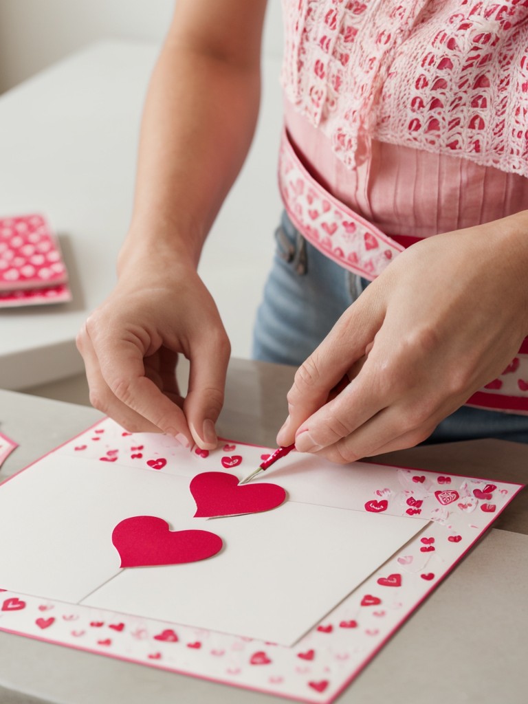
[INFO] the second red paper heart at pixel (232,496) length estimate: 6.7 cm
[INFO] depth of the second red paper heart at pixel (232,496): 89.2 cm
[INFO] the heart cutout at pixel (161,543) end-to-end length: 7.3 cm
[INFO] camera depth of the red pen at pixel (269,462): 92.8 cm
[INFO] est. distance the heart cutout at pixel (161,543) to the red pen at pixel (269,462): 12.4 cm
